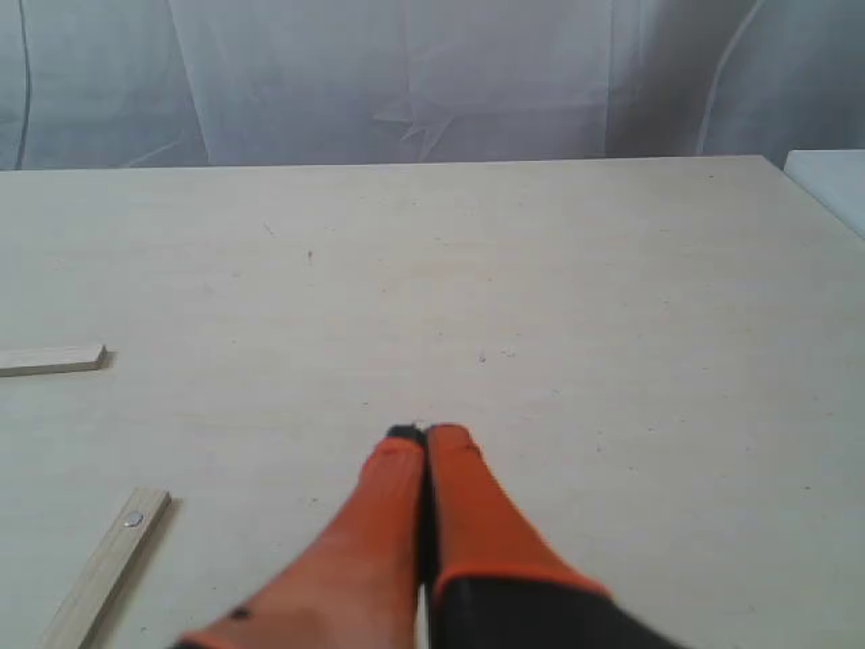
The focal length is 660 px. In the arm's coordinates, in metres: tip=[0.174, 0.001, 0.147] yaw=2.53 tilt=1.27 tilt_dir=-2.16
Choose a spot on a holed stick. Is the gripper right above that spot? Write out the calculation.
Holed stick: pixel (104, 568)
Where the gripper would land: below the picture
Error right in the picture ≈ -0.150 m
Error up in the picture ≈ 0.087 m
Picture right, in the arm's axes = (cos(yaw), sin(yaw)) = (cos(2.53), sin(2.53)) = (-0.819, 0.574)
Picture up, in the arm's axes = (-sin(yaw), cos(yaw)) = (-0.574, -0.819)
Move = error right * picture right + error up * picture up = -0.150 * (-0.819, 0.574) + 0.087 * (-0.574, -0.819) = (0.073, -0.157) m
Target = tip + move = (0.174, 0.001) + (0.073, -0.157) = (0.247, -0.156) m
Distance to move = sqrt(0.073^2 + (-0.157)^2) = 0.173 m
Lined up (within 0.02 m)? 0.173 >= 0.02, so no
